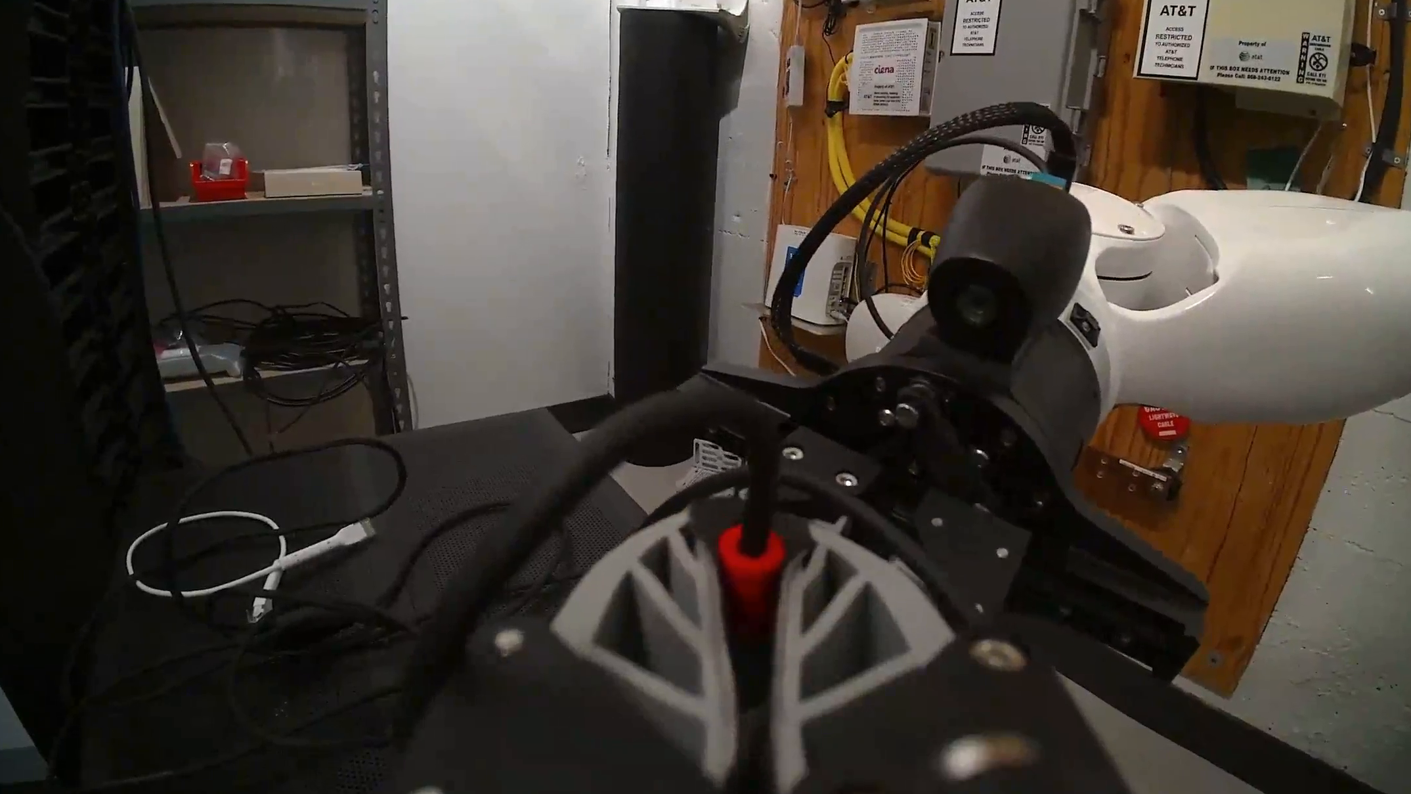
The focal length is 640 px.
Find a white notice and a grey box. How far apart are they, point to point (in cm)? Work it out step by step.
White notice: at (1176, 12), depth ≈ 72.3 cm
Grey box: at (1030, 44), depth ≈ 86.8 cm
Gap across the image ≈ 13.8 cm
Depth gap = 86.8 - 72.3 = 14.5 cm
Distance = √(gap across the image² + depth gap²) = √(13.8² + 14.5²) = 20.0 cm
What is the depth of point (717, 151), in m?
1.71
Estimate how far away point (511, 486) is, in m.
0.45
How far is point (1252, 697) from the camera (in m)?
0.86
